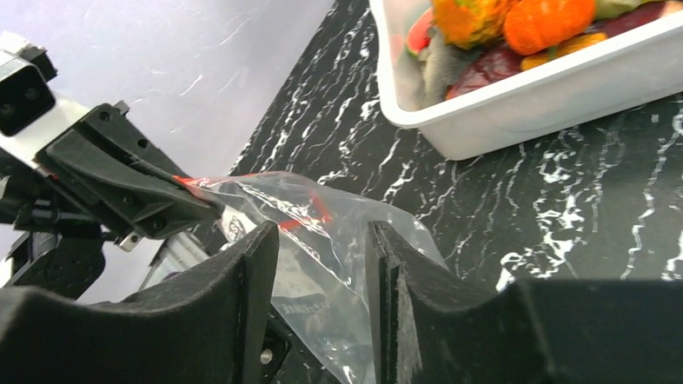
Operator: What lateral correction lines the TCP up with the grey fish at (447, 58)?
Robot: 0.146 m to the right
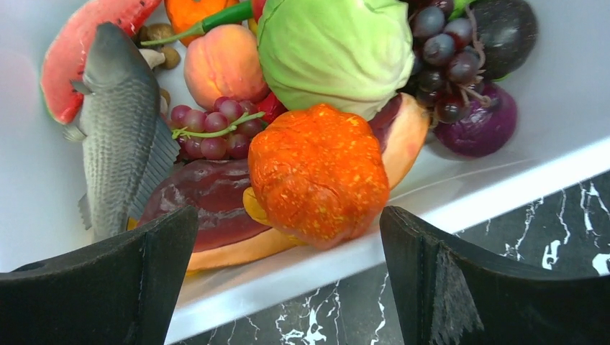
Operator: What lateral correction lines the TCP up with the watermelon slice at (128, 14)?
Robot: 0.142 m to the left
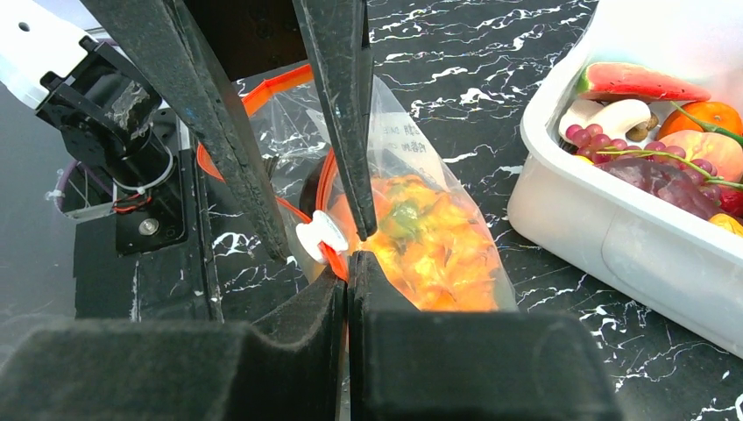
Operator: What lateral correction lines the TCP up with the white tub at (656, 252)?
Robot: 0.221 m to the right
